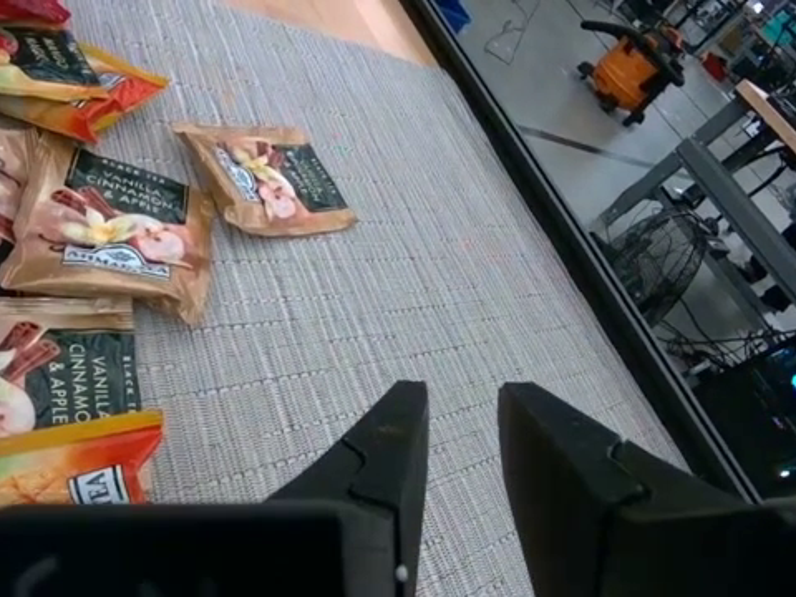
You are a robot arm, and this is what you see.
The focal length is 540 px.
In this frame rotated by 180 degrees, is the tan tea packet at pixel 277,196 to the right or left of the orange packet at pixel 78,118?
left

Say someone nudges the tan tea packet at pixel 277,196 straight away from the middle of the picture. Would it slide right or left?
left

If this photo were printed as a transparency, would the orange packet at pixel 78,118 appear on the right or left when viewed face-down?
right

